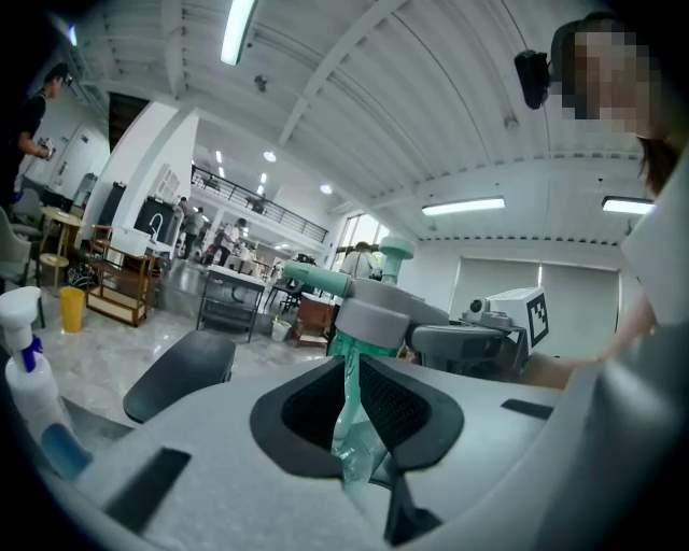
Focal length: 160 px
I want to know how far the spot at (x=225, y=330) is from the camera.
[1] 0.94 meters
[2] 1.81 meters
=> 2
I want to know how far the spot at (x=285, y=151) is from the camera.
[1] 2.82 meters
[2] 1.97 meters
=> 2
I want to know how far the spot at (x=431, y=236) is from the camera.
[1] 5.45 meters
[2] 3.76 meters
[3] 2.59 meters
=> 2
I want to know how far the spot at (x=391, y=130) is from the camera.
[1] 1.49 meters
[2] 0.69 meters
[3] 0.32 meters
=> 1
